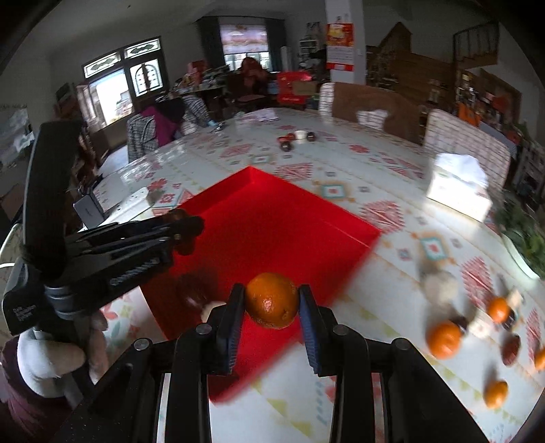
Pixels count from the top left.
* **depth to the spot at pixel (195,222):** 0.178 meters
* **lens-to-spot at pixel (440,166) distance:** 0.271 meters
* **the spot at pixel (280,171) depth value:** 0.387 meters
